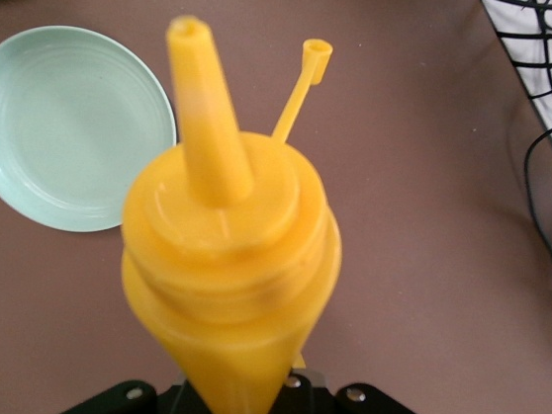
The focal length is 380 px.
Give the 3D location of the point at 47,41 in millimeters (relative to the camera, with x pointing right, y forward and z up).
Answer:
(-218, 371, 159)

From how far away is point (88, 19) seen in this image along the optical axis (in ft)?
1.27

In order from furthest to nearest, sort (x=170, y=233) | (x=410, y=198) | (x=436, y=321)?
(x=436, y=321), (x=410, y=198), (x=170, y=233)

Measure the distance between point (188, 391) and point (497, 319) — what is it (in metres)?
0.51

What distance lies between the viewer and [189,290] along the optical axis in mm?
61

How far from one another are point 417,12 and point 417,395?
48.1 cm

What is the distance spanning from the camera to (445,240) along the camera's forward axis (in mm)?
468

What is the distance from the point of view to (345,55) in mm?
417

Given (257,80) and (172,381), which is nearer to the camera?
(257,80)

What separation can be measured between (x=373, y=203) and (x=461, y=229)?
0.396ft

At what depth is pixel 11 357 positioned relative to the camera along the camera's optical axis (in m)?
0.45

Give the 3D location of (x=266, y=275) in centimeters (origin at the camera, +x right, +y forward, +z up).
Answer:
(-0.2, 6.2, -1.1)

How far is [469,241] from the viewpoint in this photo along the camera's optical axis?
471mm

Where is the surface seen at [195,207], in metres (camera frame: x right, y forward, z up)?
(-0.013, 0.065, 0.000)

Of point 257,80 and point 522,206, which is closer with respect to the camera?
point 257,80

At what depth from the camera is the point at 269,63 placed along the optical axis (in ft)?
1.35

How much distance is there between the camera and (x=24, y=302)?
435 mm

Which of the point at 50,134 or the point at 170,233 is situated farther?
the point at 50,134

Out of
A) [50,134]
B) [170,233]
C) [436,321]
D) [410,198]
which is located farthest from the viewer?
[436,321]

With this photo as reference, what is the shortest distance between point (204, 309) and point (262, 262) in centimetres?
1.3

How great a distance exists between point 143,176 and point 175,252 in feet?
0.06

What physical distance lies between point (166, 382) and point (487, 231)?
1.449 ft

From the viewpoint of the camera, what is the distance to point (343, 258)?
461mm
